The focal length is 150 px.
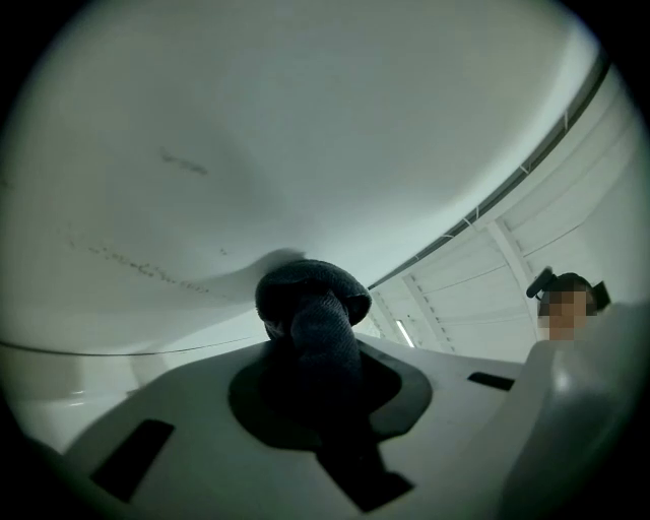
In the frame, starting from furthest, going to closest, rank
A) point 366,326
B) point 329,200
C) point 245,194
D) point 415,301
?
point 415,301
point 366,326
point 329,200
point 245,194

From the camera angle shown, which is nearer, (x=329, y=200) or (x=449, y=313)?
(x=329, y=200)

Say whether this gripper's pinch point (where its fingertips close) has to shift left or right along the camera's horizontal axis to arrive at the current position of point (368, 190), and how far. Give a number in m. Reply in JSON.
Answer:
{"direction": "right", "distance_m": 0.021}

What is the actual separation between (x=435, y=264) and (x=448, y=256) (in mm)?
315

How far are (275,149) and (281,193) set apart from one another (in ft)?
0.071

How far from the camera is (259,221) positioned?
74mm

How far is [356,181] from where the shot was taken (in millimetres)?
85

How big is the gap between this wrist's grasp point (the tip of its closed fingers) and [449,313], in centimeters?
309.0

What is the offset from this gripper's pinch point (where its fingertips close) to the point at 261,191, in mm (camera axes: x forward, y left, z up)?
(-50, 35, 82)

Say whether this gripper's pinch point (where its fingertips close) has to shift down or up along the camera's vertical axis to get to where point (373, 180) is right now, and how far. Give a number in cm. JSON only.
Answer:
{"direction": "up", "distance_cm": 10.5}

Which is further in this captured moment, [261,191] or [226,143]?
[261,191]

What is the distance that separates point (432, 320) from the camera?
8.296 feet

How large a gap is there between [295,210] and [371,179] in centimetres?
5.3

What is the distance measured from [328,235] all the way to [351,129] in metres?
0.082

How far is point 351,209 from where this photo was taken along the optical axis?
0.111 m

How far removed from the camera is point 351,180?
8.2 cm

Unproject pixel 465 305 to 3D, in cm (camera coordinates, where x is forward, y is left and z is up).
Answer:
(180.4, -212.8, -71.0)

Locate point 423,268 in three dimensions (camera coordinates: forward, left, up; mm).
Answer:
(2425, -1703, -175)

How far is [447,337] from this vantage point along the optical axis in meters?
2.335

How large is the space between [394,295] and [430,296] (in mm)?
965

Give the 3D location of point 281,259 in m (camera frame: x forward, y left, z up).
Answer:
(0.126, 0.037, -0.001)

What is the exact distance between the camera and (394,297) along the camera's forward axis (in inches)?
134.72

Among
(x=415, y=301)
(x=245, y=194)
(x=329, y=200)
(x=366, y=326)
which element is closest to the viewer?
(x=245, y=194)

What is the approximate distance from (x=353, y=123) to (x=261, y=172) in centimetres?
4.3

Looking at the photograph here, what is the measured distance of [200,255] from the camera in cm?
6.8

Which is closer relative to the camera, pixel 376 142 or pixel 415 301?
pixel 376 142

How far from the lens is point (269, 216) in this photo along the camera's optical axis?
7.5cm
